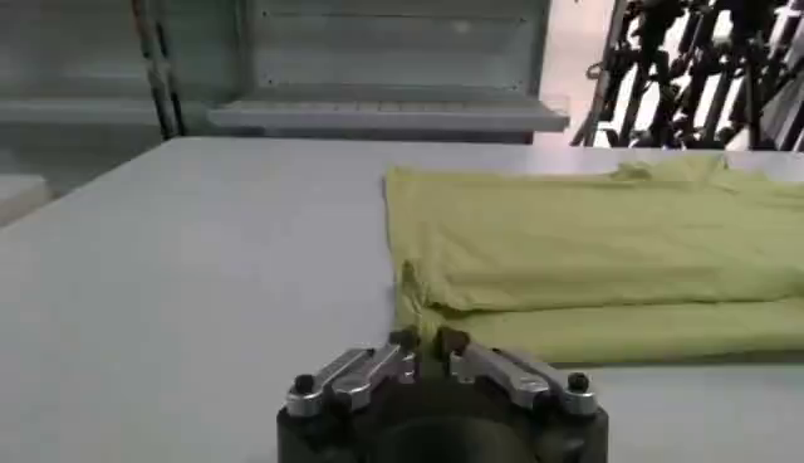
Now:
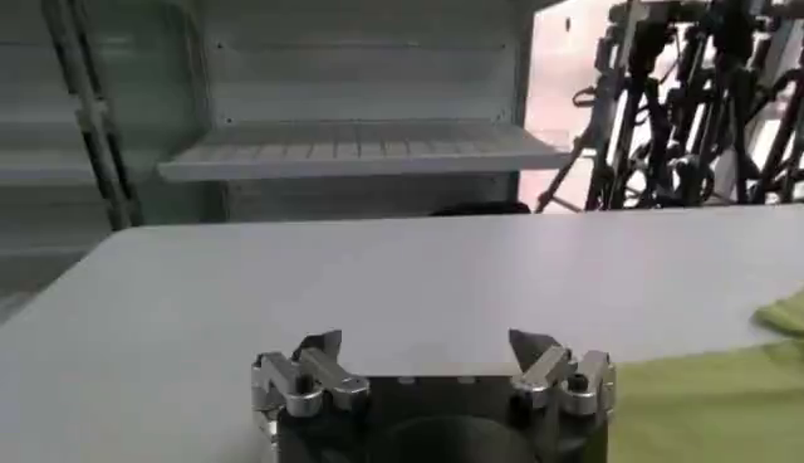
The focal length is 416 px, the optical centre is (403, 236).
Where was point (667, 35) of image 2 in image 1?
[679, 9]
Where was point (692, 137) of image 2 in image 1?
[701, 110]
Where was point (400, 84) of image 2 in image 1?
[424, 53]
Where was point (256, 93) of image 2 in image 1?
[295, 58]
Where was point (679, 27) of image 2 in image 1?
[688, 1]
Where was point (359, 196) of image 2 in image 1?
hidden
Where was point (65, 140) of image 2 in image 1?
[136, 91]
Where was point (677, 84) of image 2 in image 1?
[681, 56]
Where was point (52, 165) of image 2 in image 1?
[126, 109]
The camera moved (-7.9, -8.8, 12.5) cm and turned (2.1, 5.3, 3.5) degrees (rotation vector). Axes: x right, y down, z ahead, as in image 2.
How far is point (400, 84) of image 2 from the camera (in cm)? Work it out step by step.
Match in image 1: (424, 53)
Lens distortion: small
Without the rotation = (424, 53) rotated by (-2.1, -5.3, -3.5) degrees = (375, 71)
Parallax in x = 375 - 400 = -25 px
Pixels from centre = 375 - 403 = -28 px
Depth = (focal length × move right - pixels from centre × move ahead) / parallax = (416 × (-7.9) - (-28) × 12.5) / (-25) = (-3286.4 - (-350)) / (-25) = -2936.4 / (-25) = 117.5 cm
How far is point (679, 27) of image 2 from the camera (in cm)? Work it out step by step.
Match in image 1: (688, 1)
Lens distortion: small
Without the rotation = (688, 1) rotated by (-2.1, -5.3, -3.5) degrees = (617, 18)
Parallax in x = 617 - 679 = -62 px
Pixels from centre = 617 - 403 = 214 px
Depth = (focal length × move right - pixels from centre × move ahead) / parallax = (416 × (-7.9) - 214 × 12.5) / (-62) = (-3286.4 - 2675) / (-62) = -5961.4 / (-62) = 96.2 cm
